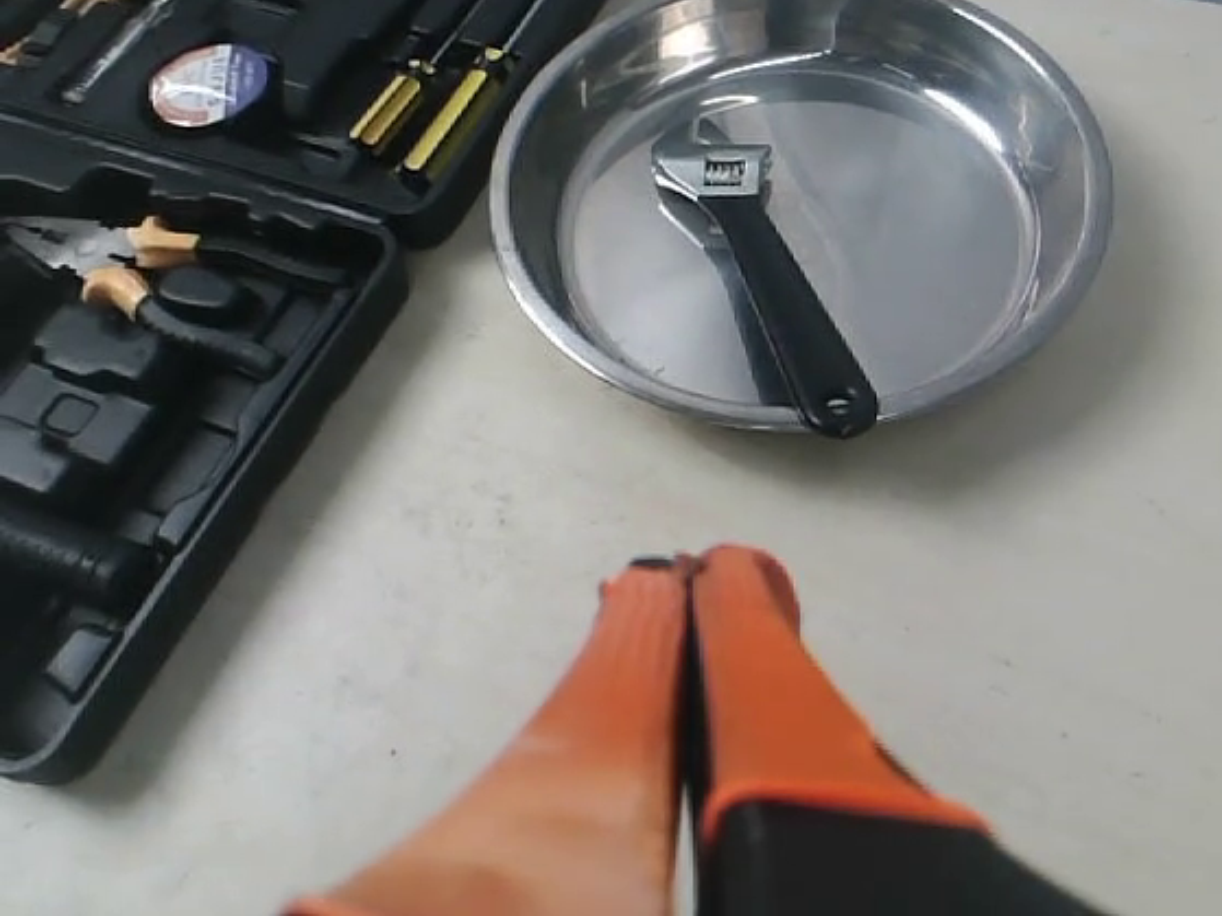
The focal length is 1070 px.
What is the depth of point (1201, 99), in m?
0.475
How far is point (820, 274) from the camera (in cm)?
43.4
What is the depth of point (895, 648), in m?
0.345
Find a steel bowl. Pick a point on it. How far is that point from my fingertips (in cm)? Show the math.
Where the fingertips would meet: at (691, 632), depth ≈ 12.0 cm
Steel bowl: at (941, 204), depth ≈ 45.0 cm
Forward = object depth − fingertip depth = 45.0 − 12.0 = 33.0 cm
Right of the fingertips ≈ 10.3 cm
Down from the fingertips ≈ -9.1 cm
Total distance = √(forward² + right² + down²) = √(33.0² + 10.3² + (-9.1)²) = 35.7 cm
